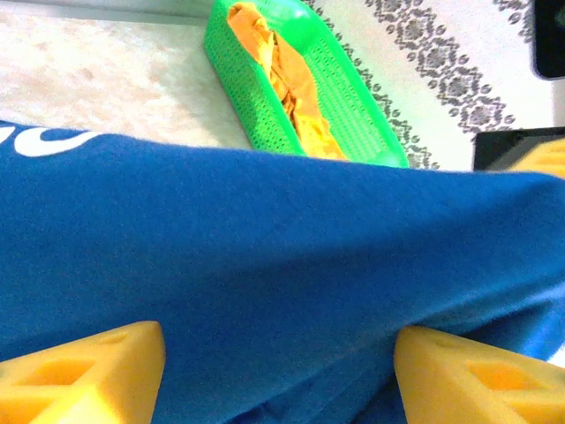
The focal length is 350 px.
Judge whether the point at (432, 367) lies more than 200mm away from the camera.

No.

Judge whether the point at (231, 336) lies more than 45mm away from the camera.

Yes.

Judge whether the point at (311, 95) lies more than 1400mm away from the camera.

No.

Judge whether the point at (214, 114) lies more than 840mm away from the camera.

No.

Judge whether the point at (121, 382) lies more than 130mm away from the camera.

No.

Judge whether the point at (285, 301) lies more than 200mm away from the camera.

No.

